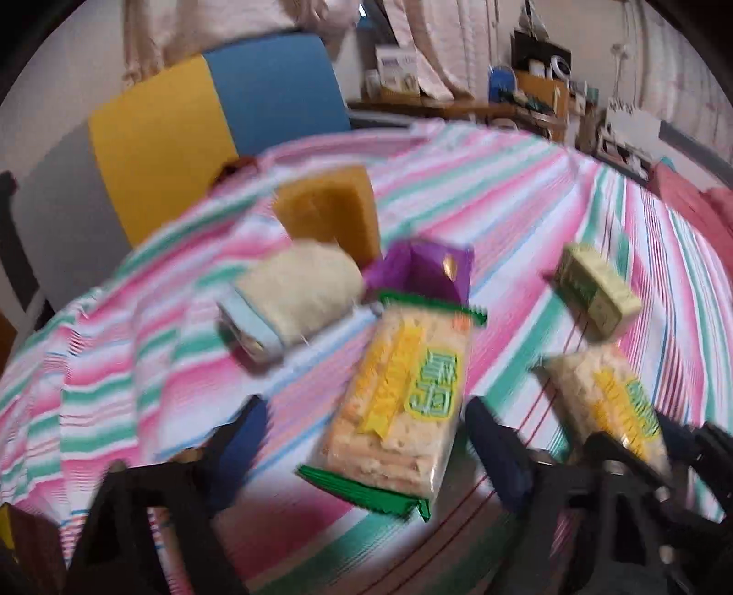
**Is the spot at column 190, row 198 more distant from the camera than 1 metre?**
no

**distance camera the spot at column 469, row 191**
0.267 metres

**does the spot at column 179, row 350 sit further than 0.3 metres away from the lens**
no

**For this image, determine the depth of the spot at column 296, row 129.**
0.658 metres

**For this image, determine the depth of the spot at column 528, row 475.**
0.061 metres

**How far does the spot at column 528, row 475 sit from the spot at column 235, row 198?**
0.295 metres

